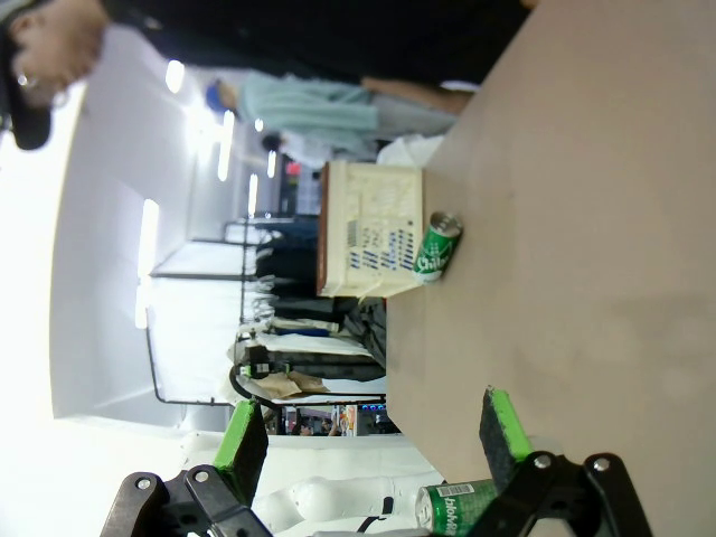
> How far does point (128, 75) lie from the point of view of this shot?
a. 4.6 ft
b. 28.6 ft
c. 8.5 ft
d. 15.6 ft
c
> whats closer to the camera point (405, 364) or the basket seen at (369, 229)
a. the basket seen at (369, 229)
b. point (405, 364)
a
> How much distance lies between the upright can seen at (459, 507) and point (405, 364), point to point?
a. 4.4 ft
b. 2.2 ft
b
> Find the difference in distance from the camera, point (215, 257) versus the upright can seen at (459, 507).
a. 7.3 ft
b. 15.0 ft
a
